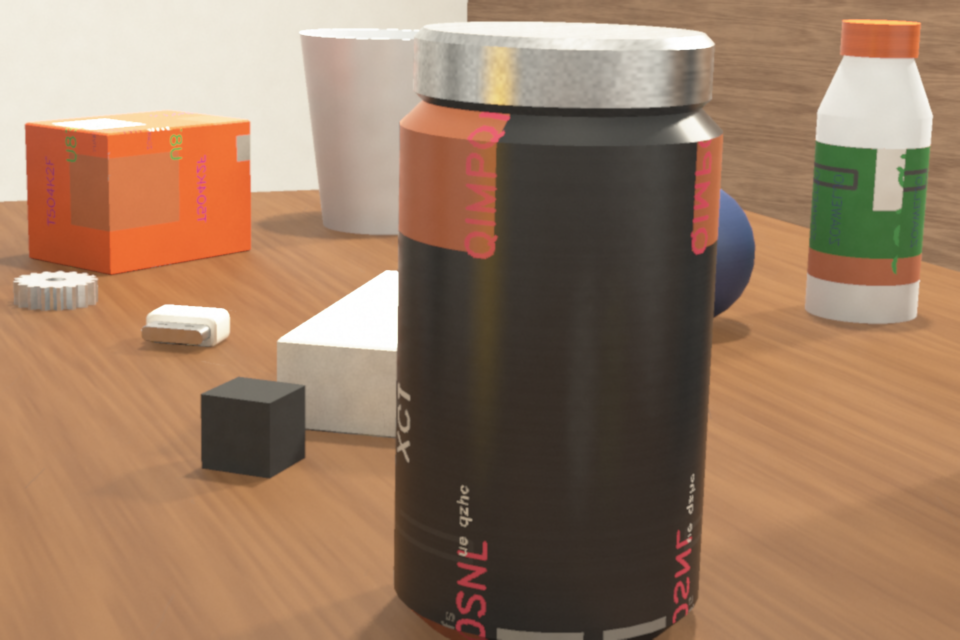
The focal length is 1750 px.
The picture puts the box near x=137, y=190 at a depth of 75.0 cm.
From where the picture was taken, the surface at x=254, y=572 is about 40.9 cm away.
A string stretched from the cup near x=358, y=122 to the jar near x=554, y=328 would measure 51.6 cm.
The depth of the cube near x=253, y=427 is 47.7 cm.
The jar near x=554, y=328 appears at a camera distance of 34.3 cm.
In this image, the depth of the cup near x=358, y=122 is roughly 84.4 cm.
